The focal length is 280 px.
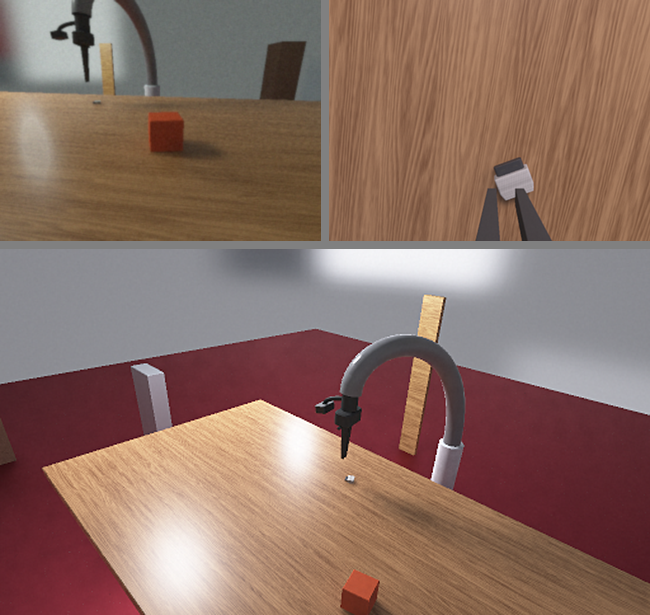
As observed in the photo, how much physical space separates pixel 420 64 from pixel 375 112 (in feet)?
0.176

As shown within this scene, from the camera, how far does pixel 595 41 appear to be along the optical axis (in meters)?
0.215

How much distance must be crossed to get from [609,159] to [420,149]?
156 millimetres

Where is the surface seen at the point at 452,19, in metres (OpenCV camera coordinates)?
(-0.028, -0.076, 0.211)

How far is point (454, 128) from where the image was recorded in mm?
228

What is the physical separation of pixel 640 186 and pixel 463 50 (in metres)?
0.184

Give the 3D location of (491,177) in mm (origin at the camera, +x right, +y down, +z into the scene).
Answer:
(1, 48, 236)

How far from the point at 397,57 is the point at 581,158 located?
0.168 metres

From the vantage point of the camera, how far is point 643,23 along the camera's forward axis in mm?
212

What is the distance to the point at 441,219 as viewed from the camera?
24.4 cm

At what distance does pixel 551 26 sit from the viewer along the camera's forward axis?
0.212 meters

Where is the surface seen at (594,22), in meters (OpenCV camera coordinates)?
(0.079, -0.074, 0.212)

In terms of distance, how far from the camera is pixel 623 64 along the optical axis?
0.218m

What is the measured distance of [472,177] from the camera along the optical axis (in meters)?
0.236

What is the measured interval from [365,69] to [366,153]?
0.225 feet

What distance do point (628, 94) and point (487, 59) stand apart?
115 mm

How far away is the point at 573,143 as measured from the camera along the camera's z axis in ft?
0.757

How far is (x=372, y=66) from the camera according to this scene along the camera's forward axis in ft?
0.714
